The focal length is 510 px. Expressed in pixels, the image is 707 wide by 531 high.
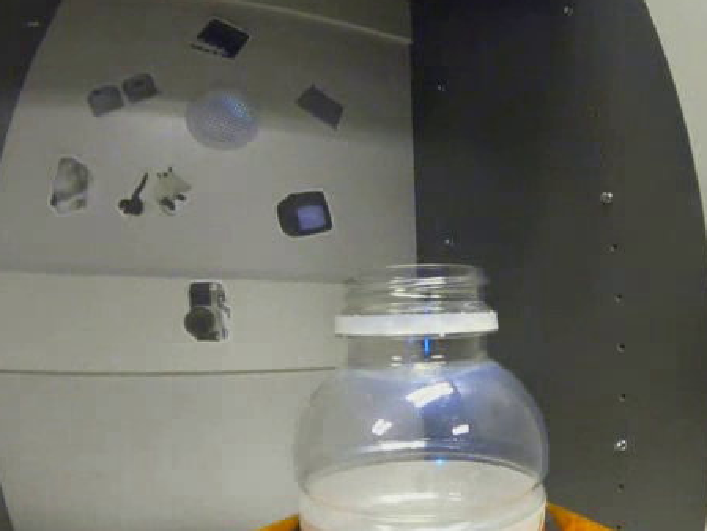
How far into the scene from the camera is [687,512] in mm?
171

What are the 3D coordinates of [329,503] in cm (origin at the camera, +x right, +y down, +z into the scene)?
(-0.7, 6.1, 10.3)

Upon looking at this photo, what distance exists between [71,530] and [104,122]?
36.1cm

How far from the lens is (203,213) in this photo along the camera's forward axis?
0.38 m

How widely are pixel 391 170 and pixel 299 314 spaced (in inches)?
6.87

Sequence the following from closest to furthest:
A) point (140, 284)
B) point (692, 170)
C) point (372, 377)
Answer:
point (372, 377)
point (692, 170)
point (140, 284)

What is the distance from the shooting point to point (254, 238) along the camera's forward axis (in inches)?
15.36

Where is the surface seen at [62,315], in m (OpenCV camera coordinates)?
(-0.208, 0.038, 0.313)

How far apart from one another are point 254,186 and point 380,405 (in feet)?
1.06

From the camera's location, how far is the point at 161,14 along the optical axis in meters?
0.39

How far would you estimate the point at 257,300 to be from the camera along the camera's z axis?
36.6 cm

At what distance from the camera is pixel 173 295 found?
0.34m

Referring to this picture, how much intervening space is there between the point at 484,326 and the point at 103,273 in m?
0.31

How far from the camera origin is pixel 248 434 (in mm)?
343

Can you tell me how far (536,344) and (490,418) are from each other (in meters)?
0.21

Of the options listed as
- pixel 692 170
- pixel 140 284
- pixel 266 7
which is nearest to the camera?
pixel 692 170

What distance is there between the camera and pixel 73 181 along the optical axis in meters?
0.35

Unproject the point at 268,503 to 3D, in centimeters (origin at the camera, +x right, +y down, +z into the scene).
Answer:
(-7.0, 20.3, 34.0)

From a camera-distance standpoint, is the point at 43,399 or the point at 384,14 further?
the point at 384,14

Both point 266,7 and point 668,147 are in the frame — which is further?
point 266,7

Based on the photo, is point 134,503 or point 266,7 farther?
point 266,7

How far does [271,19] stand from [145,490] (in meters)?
0.46

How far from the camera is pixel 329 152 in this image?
427mm
